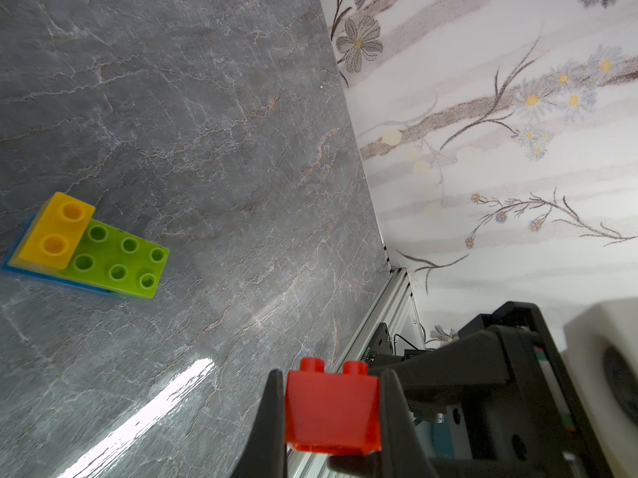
How far does the camera sit from the spot at pixel 79,377 (m)? -> 0.177
Say which is nearer to the lens: the spot at pixel 80,203 or the spot at pixel 394,330. -> spot at pixel 80,203
From this vantage point, how far off is the spot at pixel 225,297 (m)? -> 0.271
Say the depth of the spot at pixel 505,175. (in m) -> 0.557
Tell me how far into the scene the spot at pixel 522,119 sits, measured from the camera. (in m) -> 0.510
For this image, determine the depth of the spot at pixel 378,328. (in m) -> 0.529
